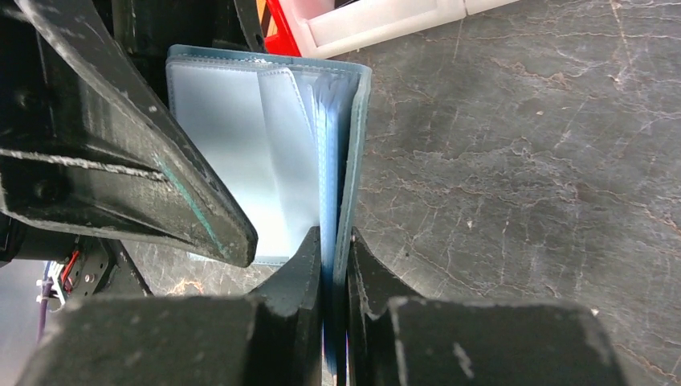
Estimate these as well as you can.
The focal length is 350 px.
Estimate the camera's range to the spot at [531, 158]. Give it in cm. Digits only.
19.7
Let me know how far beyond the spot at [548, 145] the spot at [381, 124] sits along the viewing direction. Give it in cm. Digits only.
6.0
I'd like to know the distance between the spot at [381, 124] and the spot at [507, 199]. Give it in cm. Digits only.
10.1
